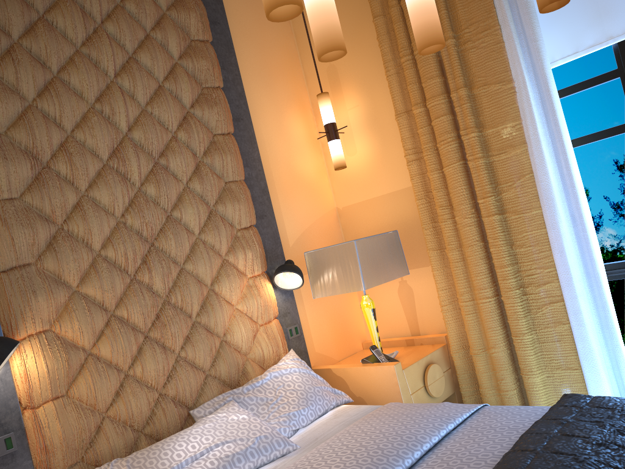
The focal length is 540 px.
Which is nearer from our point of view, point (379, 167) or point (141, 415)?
point (141, 415)

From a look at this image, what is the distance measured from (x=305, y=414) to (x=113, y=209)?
4.66 feet

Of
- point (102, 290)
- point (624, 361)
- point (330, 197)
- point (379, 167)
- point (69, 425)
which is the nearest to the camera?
point (69, 425)

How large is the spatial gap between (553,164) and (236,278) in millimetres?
1856

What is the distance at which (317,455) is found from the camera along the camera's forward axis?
2180 mm

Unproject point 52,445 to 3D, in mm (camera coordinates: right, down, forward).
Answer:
(-1082, 829, 2248)

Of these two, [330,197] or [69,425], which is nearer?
[69,425]

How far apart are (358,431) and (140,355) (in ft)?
3.62

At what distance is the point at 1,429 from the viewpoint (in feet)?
7.11

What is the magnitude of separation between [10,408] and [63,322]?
39 centimetres

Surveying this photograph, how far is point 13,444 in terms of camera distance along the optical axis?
2.18 m

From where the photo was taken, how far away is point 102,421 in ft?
8.03

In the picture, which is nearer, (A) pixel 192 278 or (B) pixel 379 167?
(A) pixel 192 278

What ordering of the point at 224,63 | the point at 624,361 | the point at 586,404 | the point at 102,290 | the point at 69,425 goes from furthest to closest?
the point at 224,63, the point at 624,361, the point at 102,290, the point at 69,425, the point at 586,404

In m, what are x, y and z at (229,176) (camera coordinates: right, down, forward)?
(-0.50, -0.42, 3.25)

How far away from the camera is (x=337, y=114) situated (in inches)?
155

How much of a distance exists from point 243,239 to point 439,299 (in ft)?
4.16

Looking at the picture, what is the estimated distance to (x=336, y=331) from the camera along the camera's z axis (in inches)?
150

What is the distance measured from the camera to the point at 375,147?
3.75 metres

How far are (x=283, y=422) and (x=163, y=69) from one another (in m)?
2.02

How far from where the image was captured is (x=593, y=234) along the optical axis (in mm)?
2871

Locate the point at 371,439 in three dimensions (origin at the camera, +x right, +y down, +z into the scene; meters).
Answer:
(0.24, 0.79, 2.20)

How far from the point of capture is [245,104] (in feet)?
11.5
